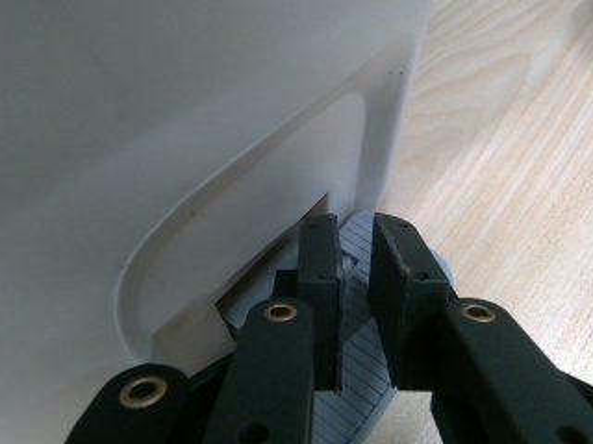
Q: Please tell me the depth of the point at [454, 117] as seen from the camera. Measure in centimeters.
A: 17 centimeters
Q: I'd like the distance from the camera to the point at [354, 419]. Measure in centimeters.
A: 8 centimeters
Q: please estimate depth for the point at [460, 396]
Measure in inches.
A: 2 inches
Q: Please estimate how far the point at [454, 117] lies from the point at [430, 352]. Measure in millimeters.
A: 128 millimeters
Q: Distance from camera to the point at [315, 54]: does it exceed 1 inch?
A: yes
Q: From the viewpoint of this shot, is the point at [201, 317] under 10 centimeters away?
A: yes
